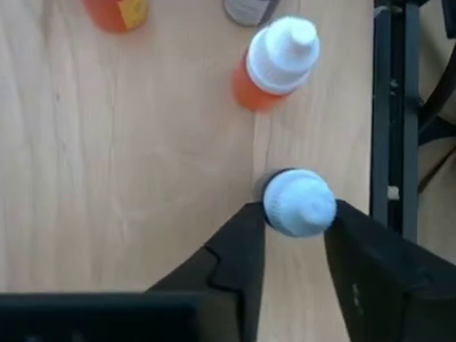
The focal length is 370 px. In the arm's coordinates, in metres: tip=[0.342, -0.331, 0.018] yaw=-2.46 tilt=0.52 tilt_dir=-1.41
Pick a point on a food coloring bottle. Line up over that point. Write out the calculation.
Food coloring bottle: pixel (296, 202)
Where the gripper would land: (291, 210)
Offset right in the image: about -0.005 m
Offset up in the image: about 0.003 m
Image right, in the arm's axes = (cos(yaw), sin(yaw)) = (cos(-2.46), sin(-2.46)) = (-0.777, -0.630)
Image up, in the arm's axes = (-sin(yaw), cos(yaw)) = (0.630, -0.777)
Move = offset right * image right + offset up * image up = -0.005 * (-0.777, -0.630) + 0.003 * (0.630, -0.777) = (0.006, 0.001) m
New position = tip + move = (0.342, -0.331) + (0.006, 0.001) = (0.348, -0.330) m
Length of the move = sqrt(0.006^2 + 0.001^2) = 0.006 m
Lined up before moving (within 0.02 m)? 0.006 < 0.02, so yes
